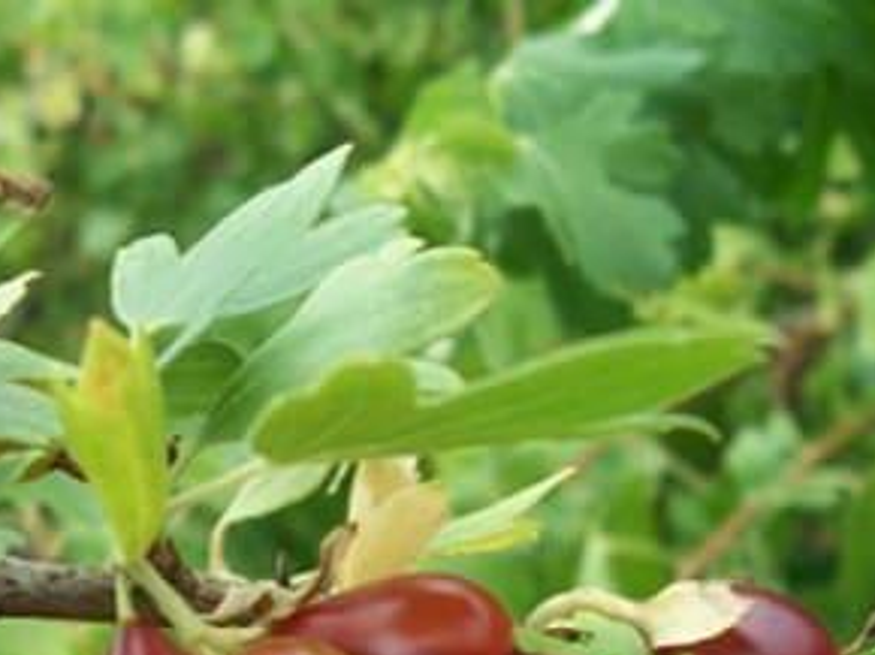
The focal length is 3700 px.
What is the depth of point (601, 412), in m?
0.19
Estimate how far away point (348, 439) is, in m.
0.19
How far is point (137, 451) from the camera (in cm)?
19.3
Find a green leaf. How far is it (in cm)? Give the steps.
Position in the image: (502, 396)
Edge pixels: (254, 439), (755, 354)
Size in the image = √((755 - 254)² + (439 - 354)²) = 508 px
Actual size ≈ 2.6 cm
Depth = focal length · actual size / size in the image = 3700 · 2.6 / 508 = 18.9 cm
